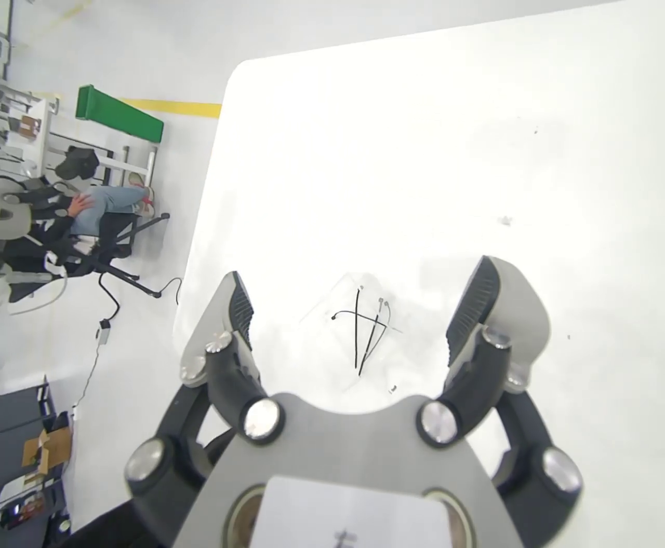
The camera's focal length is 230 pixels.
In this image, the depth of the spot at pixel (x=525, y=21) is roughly 0.7 ft.
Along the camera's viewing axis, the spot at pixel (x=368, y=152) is 0.9 ft out.
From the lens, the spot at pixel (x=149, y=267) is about 7.0 ft away.
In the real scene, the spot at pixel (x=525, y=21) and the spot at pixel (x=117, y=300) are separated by 11.7 ft, point to point.
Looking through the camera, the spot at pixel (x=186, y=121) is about 6.3 ft away.
